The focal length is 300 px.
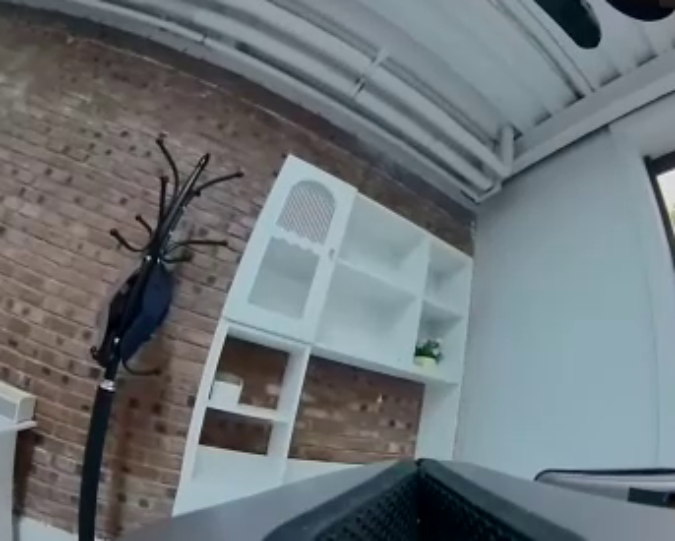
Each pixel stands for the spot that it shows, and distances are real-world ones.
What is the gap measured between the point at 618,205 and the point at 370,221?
126.4 centimetres

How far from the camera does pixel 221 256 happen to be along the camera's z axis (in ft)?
4.338

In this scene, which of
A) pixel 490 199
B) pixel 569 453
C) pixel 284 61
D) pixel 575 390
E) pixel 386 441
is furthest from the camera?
pixel 490 199

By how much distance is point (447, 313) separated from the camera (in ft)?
4.436

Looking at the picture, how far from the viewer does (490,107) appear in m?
1.723

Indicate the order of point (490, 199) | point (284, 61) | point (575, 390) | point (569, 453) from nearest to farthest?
point (569, 453), point (575, 390), point (284, 61), point (490, 199)

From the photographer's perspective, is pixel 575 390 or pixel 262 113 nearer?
pixel 575 390

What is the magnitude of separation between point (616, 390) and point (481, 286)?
104.9 cm

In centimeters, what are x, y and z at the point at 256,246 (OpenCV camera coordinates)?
(-27.2, -8.1, 104.0)

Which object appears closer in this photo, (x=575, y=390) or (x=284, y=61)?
(x=575, y=390)

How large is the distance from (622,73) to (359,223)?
1.803m

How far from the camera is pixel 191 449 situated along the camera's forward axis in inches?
30.64

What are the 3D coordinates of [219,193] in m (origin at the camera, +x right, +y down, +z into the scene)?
(-0.547, -0.355, 1.402)

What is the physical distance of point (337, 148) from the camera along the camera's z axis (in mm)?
1765

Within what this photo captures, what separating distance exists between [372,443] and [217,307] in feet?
3.084

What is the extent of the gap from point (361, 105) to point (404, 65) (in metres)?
0.461

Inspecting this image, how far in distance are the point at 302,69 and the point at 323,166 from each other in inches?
20.86

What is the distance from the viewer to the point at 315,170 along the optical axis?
1.234 metres

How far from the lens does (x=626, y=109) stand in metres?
1.107

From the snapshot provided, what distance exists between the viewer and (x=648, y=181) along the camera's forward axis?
966mm

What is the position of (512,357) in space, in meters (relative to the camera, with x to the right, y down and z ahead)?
(0.895, 0.442, 1.323)

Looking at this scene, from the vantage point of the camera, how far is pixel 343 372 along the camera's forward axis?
4.456ft

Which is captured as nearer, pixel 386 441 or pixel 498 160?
pixel 386 441
